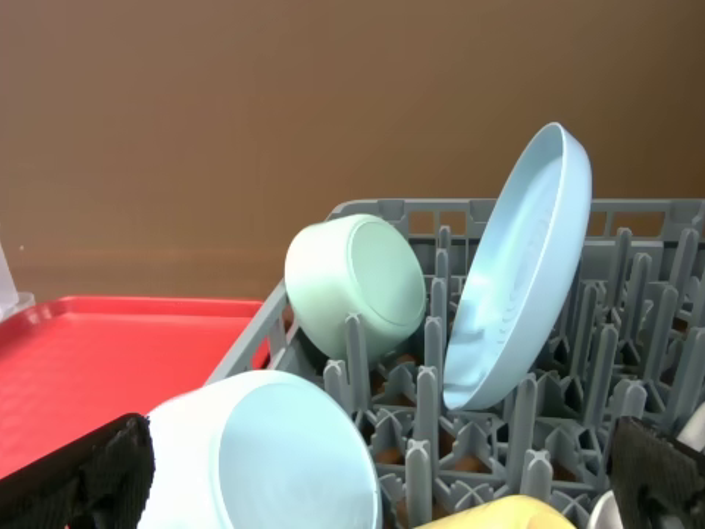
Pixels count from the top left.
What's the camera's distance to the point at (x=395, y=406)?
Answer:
34 centimetres, roughly.
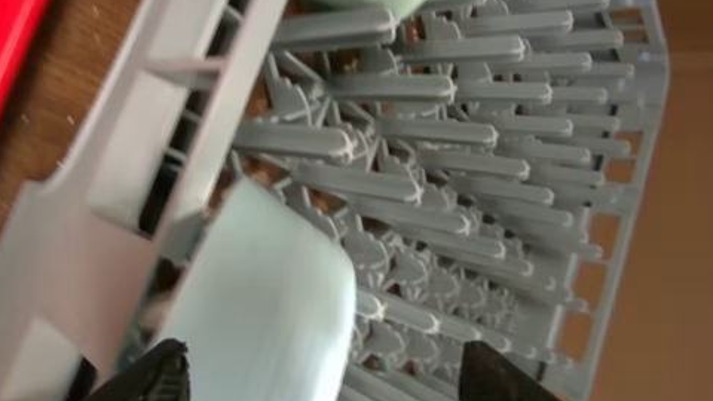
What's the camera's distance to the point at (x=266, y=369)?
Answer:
12 centimetres, roughly.
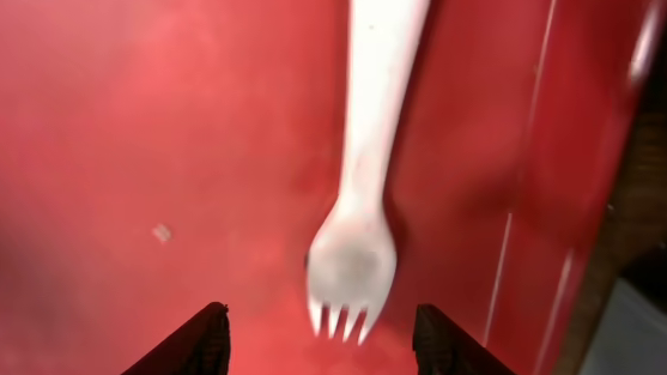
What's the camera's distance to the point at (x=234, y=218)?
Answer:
13 centimetres, roughly.
